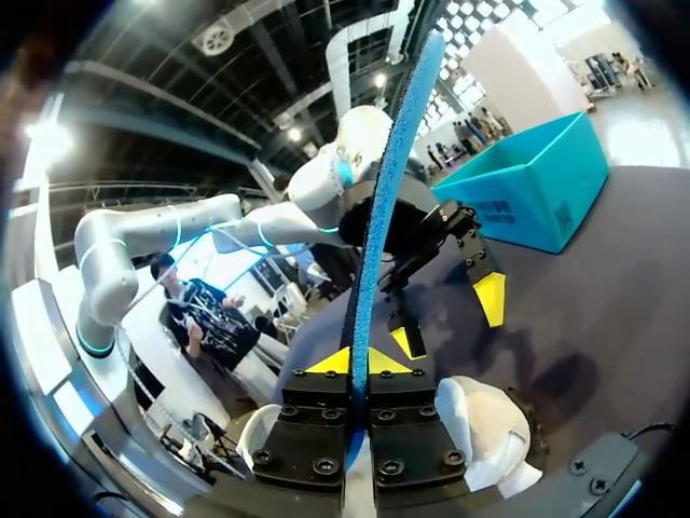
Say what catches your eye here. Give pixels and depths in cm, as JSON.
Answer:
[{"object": "shoe", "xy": [480, 422], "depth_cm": 8.2}]

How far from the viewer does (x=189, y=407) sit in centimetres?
164.4

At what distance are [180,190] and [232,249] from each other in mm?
5874

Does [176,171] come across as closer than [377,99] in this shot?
Yes

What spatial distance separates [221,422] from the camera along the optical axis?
192.3 centimetres

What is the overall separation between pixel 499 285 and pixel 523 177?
18.3cm

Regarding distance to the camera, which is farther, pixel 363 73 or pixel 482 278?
pixel 363 73

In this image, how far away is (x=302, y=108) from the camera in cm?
498.4

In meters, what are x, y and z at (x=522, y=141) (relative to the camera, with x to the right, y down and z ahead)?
(0.435, -0.331, 0.426)

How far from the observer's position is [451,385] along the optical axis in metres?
0.099

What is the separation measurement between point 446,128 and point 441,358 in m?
7.499

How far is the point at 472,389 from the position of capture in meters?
0.098

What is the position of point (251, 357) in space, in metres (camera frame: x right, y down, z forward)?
(-0.726, 0.616, 1.307)

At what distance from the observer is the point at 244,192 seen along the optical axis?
621.6 centimetres

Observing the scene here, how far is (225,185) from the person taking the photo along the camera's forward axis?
5.575 meters

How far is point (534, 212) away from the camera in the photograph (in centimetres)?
25.0

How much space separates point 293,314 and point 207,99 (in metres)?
4.804

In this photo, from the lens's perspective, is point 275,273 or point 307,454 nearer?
point 307,454
